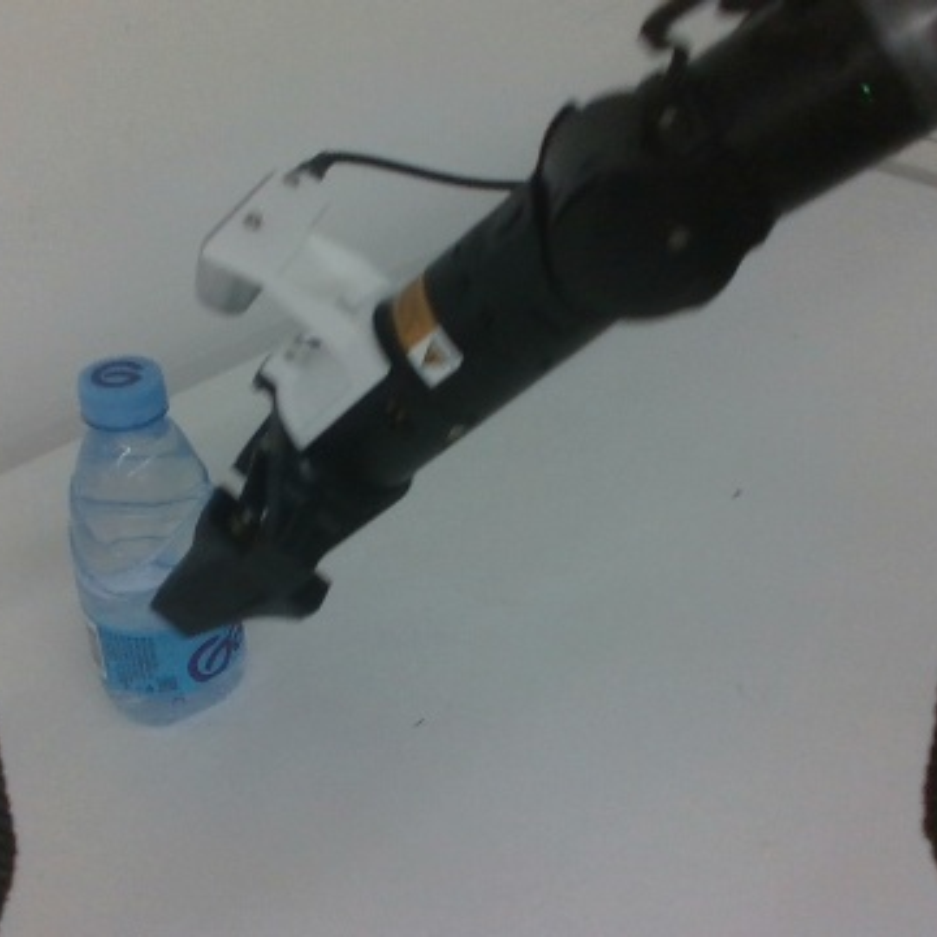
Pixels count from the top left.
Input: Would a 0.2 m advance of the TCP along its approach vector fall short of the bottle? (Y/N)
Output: Y
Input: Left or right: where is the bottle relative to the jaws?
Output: left
